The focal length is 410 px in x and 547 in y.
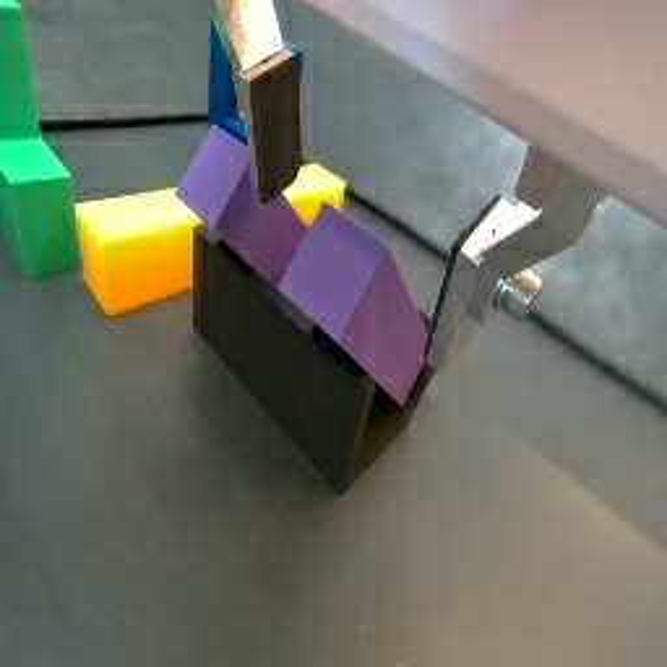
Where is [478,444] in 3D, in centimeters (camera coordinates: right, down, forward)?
(8.5, 4.5, 22.8)

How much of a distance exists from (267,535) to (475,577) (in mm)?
90

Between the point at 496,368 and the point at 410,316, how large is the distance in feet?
0.449

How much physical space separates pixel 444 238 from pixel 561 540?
0.235 m

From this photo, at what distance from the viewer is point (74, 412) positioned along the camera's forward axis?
0.608 feet

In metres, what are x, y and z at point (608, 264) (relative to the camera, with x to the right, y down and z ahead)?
(0.226, -0.043, 0.323)

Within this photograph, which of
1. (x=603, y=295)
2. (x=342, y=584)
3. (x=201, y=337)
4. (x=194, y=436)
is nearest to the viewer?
(x=342, y=584)

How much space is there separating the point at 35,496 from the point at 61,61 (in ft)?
1.225

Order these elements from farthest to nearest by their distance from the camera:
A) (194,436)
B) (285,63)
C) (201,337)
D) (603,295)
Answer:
(603,295)
(201,337)
(194,436)
(285,63)

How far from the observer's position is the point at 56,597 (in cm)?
13.6

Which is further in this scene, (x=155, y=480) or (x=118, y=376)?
(x=118, y=376)

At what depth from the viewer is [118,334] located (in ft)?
0.740

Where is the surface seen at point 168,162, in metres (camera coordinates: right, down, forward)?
(-0.154, -0.128, 0.398)

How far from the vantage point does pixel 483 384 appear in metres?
0.267

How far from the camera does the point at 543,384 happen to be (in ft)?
0.924

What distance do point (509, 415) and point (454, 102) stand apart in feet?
0.876

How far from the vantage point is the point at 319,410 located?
0.602 ft

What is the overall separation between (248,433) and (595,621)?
0.538 ft

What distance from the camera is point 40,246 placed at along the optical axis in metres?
0.237

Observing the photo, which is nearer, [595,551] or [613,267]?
[595,551]

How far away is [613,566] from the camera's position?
192 millimetres

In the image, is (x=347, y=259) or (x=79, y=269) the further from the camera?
(x=79, y=269)

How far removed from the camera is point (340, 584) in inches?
6.27
